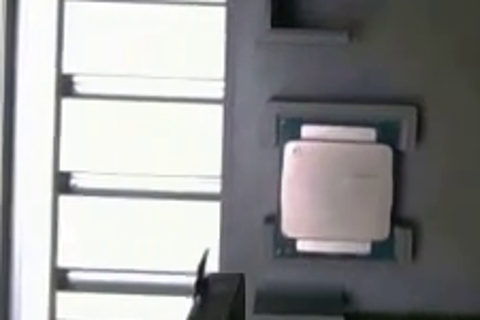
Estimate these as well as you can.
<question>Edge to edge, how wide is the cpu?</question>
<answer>0.043 metres</answer>
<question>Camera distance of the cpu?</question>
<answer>0.320 metres</answer>
